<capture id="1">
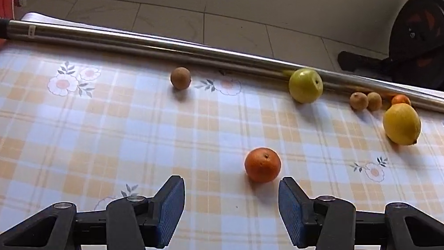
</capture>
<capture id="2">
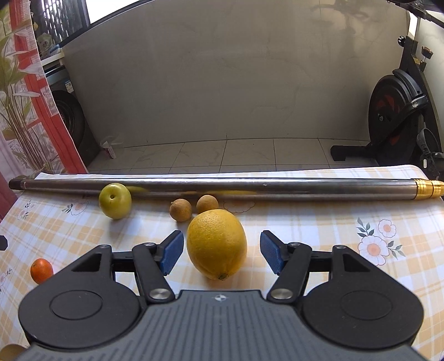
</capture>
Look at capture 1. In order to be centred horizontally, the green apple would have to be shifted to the left.
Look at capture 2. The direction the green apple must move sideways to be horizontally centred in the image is right.
